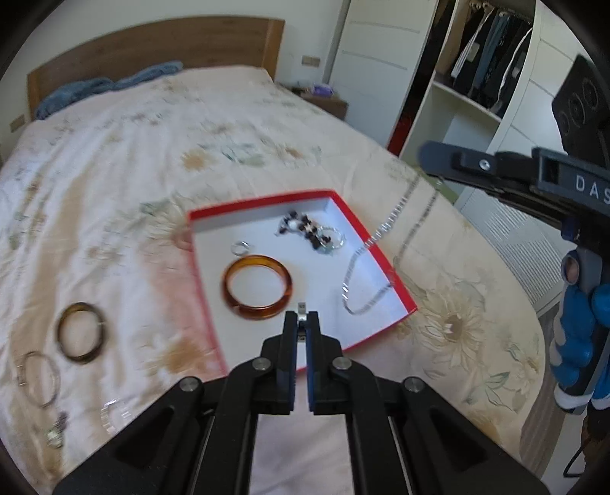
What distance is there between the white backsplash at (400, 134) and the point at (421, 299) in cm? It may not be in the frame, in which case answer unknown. unknown
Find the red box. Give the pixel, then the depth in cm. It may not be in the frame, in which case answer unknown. (408, 302), 24.1 cm
